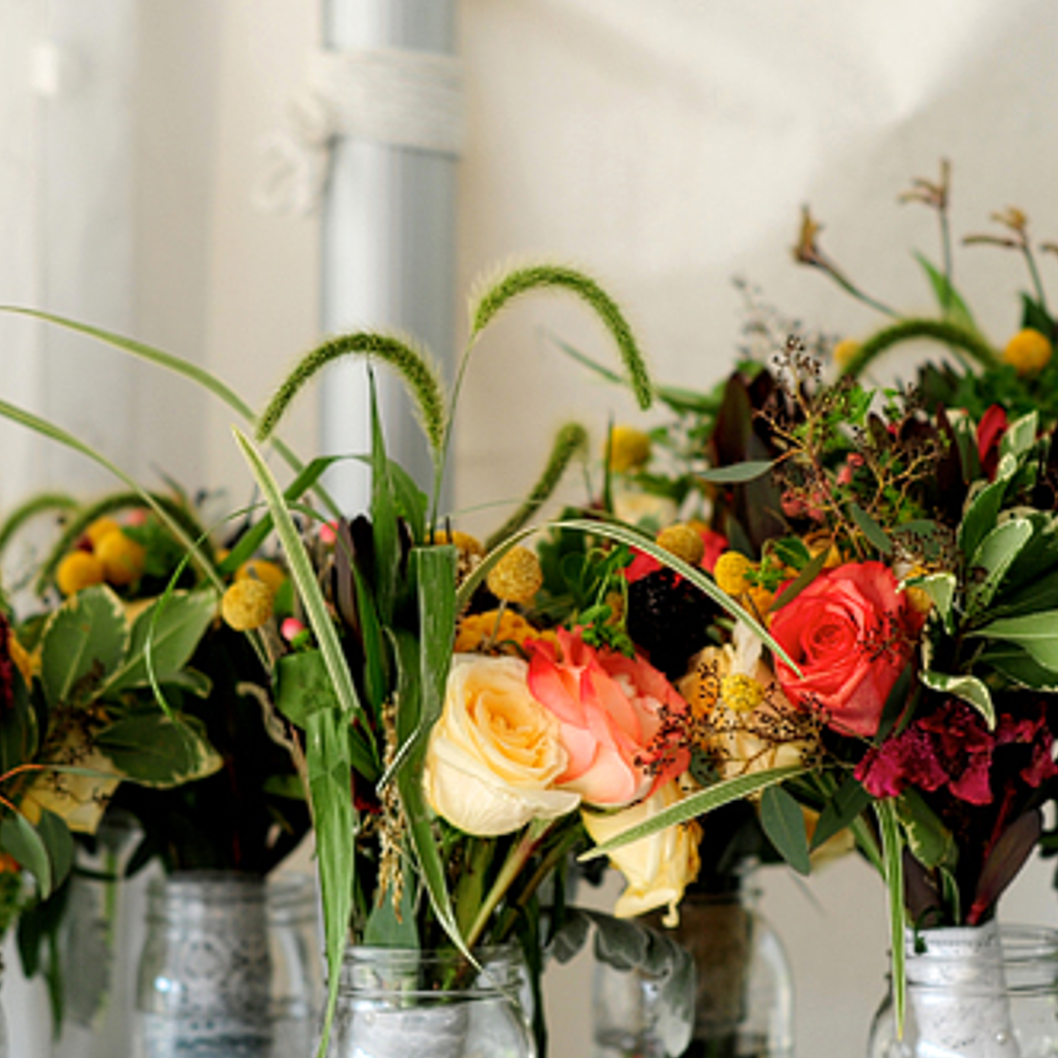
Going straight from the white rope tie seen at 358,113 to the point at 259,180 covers 8 cm.
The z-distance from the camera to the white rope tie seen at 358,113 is 145 cm.
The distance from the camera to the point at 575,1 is 150 cm.
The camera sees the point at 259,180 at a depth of 149 cm.
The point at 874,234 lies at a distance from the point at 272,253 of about 36 cm.
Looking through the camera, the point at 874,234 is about 150 cm away.
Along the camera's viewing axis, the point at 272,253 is 152 cm out.
